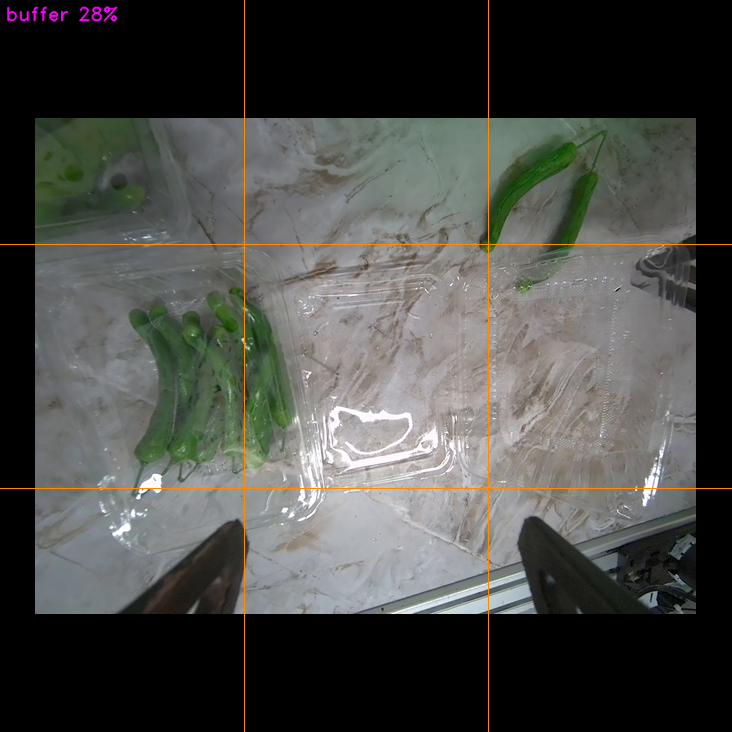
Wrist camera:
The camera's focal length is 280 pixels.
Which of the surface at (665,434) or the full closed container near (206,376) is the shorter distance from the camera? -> The full closed container near (206,376) is in front.
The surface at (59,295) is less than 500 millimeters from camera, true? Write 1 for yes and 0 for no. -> 1
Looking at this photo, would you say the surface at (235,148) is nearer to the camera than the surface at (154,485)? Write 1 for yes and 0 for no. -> 1
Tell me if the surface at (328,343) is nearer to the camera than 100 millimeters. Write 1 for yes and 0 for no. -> 0
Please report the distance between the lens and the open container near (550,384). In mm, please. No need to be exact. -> 275 millimeters, roughly.
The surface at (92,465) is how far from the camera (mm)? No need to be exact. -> About 239 millimeters from the camera.
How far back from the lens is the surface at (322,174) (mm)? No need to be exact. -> Estimated at 222 millimeters.
